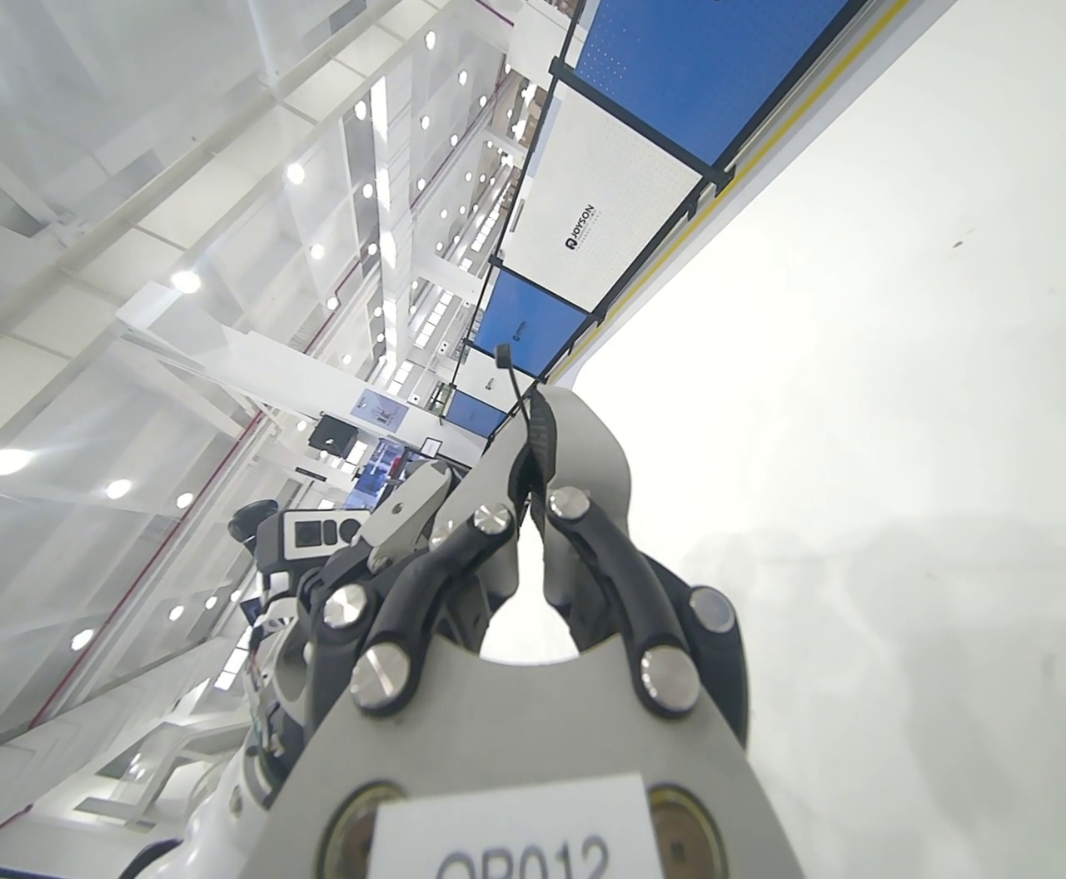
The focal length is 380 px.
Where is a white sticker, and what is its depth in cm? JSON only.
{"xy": [590, 828], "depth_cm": 4.5}
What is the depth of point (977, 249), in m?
0.172
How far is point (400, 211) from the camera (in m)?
5.683
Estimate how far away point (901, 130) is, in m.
0.243
